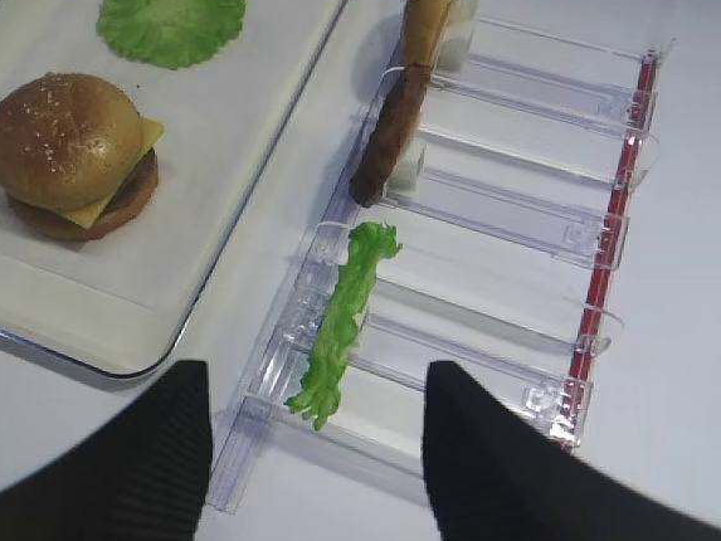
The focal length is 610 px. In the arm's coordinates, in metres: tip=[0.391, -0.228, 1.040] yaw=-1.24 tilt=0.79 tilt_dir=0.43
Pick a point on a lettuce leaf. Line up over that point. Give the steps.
Lettuce leaf: pixel (346, 312)
Where the gripper would land: (356, 480)
Offset right in the picture ≈ -0.001 m
Offset up in the picture ≈ 0.066 m
Picture right, in the arm's axes = (cos(yaw), sin(yaw)) = (cos(-1.24), sin(-1.24)) = (0.325, -0.946)
Picture up, in the arm's axes = (-sin(yaw), cos(yaw)) = (0.946, 0.325)
Move = offset right × picture right + offset up × picture up = -0.001 × (0.325, -0.946) + 0.066 × (0.946, 0.325) = (0.062, 0.022) m
New position = tip + move = (0.391, -0.228) + (0.062, 0.022) = (0.453, -0.206) m
Length of the move = √(0.062² + 0.022²) = 0.066 m
Lined up before moving (within 0.02 m)? 0.066 ≥ 0.02, so no
